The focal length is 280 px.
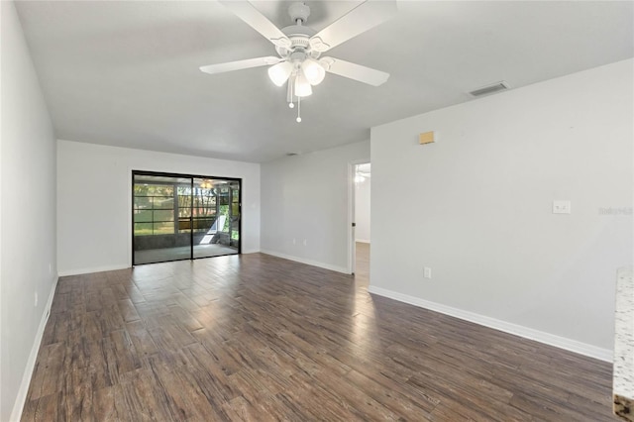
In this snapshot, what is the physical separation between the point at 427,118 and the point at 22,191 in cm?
393

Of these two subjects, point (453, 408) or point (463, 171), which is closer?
point (453, 408)

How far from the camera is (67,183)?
195 inches

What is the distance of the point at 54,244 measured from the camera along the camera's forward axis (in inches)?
176

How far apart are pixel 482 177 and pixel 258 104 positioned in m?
2.62

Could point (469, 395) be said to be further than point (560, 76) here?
No

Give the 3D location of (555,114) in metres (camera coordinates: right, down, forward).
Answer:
(2.21, -0.90, 2.55)

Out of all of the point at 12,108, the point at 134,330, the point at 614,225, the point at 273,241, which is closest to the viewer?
the point at 12,108

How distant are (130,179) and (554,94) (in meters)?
6.71

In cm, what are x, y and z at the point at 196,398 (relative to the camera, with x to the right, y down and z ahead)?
(-81, 126, 185)

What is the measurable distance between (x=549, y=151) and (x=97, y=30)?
12.5 feet

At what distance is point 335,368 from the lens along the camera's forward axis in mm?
2195

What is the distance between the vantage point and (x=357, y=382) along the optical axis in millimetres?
2018

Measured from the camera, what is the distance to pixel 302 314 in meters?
3.24

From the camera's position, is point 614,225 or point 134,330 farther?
point 134,330

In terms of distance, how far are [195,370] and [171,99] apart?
2697 mm

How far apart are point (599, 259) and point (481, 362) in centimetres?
135

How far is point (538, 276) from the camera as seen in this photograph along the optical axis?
104 inches

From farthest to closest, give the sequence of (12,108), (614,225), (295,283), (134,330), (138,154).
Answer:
(138,154) > (295,283) > (134,330) > (614,225) > (12,108)

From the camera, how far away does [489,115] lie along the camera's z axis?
9.59 feet

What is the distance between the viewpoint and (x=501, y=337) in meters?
2.71

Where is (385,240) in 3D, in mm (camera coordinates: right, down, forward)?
(974, 413, 3893)

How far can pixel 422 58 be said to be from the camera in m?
2.20
